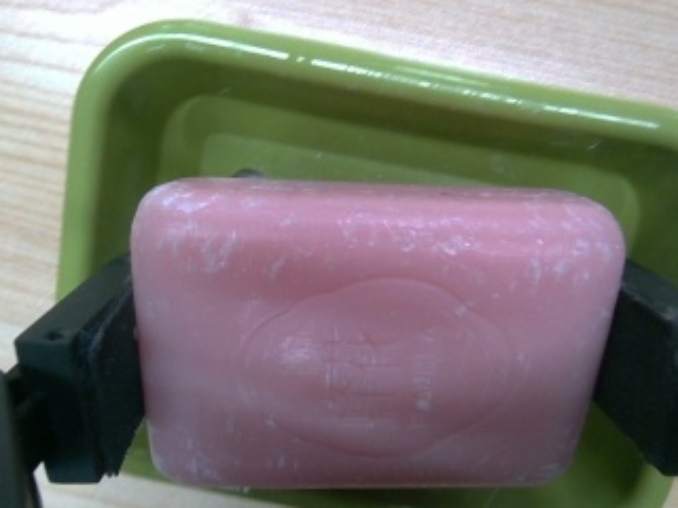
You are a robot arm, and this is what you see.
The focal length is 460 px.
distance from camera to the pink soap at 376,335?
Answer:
6.7 centimeters
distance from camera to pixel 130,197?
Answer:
9.7 centimeters
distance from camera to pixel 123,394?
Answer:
6.8 centimeters
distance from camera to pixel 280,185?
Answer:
7.0 centimeters
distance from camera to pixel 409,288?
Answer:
6.5 centimeters
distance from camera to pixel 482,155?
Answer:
10.4 centimeters
